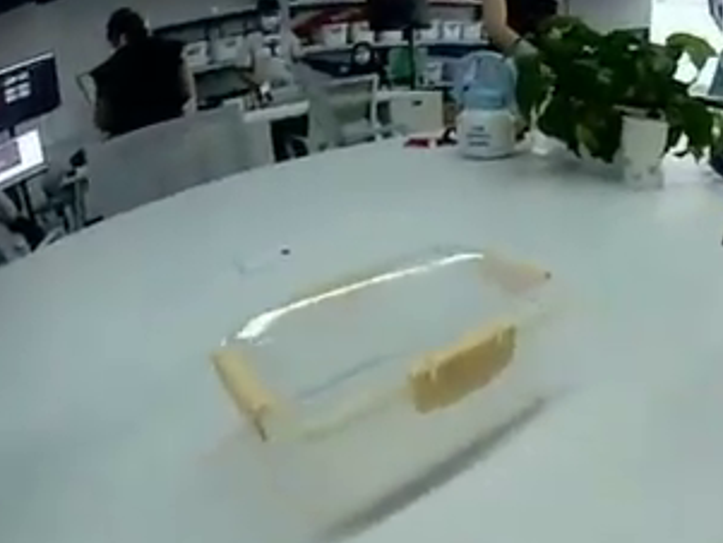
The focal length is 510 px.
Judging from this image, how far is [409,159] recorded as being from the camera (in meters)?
1.000

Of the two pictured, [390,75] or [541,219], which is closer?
[541,219]

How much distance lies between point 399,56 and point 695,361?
14.160 ft

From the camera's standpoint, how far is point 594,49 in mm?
719

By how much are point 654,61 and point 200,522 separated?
83.3 cm

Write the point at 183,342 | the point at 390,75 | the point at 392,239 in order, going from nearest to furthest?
the point at 183,342 → the point at 392,239 → the point at 390,75

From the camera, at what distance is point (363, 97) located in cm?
304.1

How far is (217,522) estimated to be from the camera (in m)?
0.235

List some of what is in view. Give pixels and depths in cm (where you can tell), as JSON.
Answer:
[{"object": "yellow latch", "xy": [462, 366], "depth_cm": 22.0}, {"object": "clear plastic food container", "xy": [371, 332]}, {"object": "potted plant", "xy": [613, 85], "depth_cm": 68.2}]

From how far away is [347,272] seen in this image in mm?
502

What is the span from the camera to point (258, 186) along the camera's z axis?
0.962m

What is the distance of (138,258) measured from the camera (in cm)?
69.0

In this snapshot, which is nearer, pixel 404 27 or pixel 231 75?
pixel 404 27

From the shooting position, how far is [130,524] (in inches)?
9.48

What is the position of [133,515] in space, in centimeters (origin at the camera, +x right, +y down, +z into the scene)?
(-13.9, 12.6, 24.7)

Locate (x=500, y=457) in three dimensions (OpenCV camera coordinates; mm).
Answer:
(72, 97, 248)

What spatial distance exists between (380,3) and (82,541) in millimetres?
4642

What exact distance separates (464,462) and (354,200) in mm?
550
